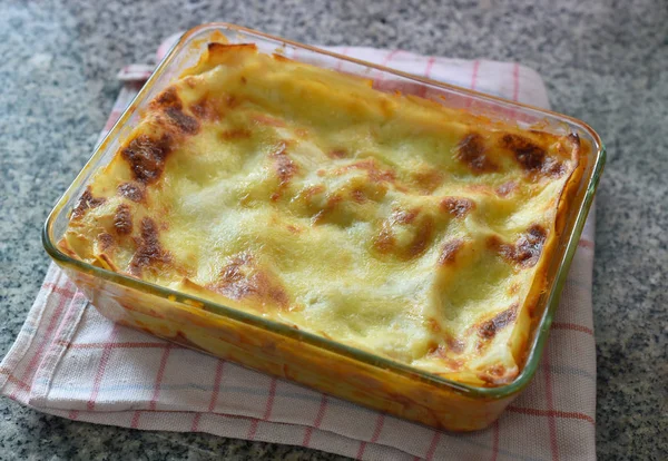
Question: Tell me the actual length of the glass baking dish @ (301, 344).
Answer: 24.9 cm

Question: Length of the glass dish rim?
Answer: 23.0 cm

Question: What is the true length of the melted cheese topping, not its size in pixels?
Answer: 23.5 cm

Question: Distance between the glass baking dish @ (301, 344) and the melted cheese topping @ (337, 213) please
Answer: 10.5 cm

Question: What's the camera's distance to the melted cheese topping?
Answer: 62.2 cm

